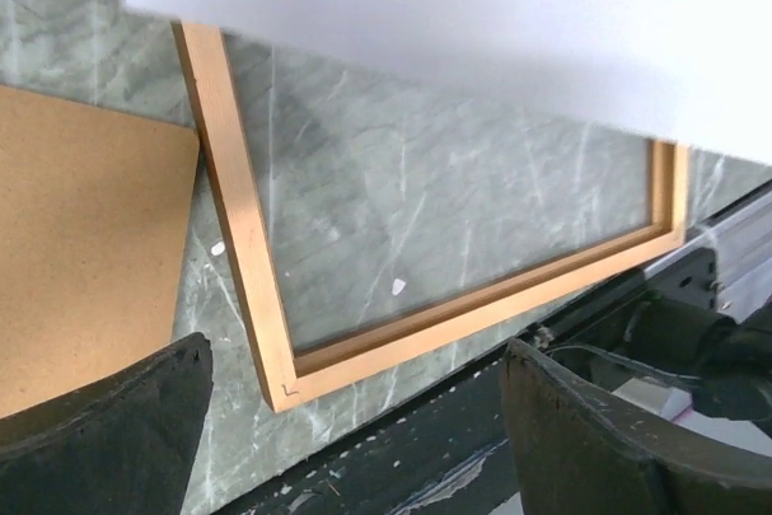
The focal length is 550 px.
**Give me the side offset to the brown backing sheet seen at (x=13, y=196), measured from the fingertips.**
13.8 centimetres left

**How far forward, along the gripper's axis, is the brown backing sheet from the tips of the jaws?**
7.9 centimetres

